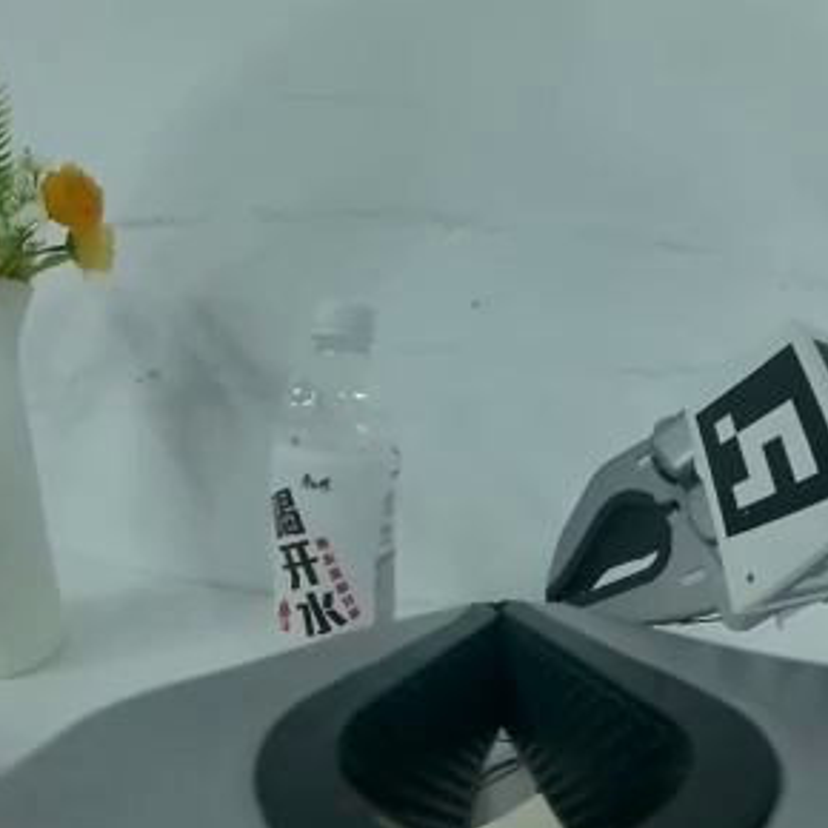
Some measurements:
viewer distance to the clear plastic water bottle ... 17.8 cm
